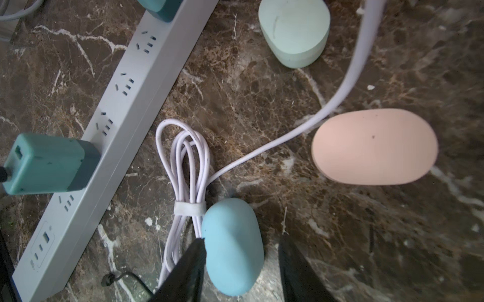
[request] Is the teal plug at pixel (49, 164) further left than the gripper is? Return a boolean.
[reply] True
[request] Is the power strip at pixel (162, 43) further left than the gripper is? Return a boolean.
[reply] True
[request] In the wrist camera, up or down from the end effector centerline, how far is the teal plug at pixel (49, 164) in centimeters? Tell me briefly.
[reply] Offset is 2.0 cm up.
[request] What is the remaining forward travel for the fingers to reach the teal plug at pixel (49, 164) in centimeters? Tell me briefly.
[reply] Estimated 4.9 cm.
